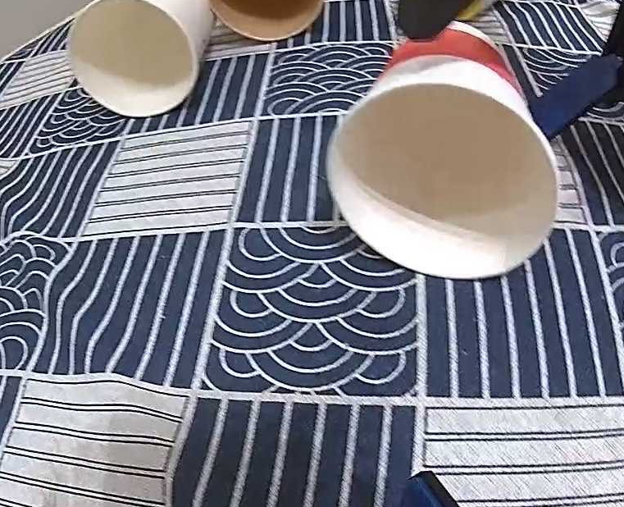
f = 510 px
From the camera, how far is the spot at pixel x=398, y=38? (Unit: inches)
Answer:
Approximately 11.5 inches
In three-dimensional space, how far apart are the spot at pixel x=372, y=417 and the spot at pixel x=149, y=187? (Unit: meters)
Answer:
Approximately 0.151 meters
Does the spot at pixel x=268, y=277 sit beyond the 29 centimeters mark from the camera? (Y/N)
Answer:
N
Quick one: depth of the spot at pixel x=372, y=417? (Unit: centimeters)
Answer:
Approximately 15.1 centimeters
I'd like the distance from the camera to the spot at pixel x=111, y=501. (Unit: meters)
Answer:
Approximately 0.139 meters
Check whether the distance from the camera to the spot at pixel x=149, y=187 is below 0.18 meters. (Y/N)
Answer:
N
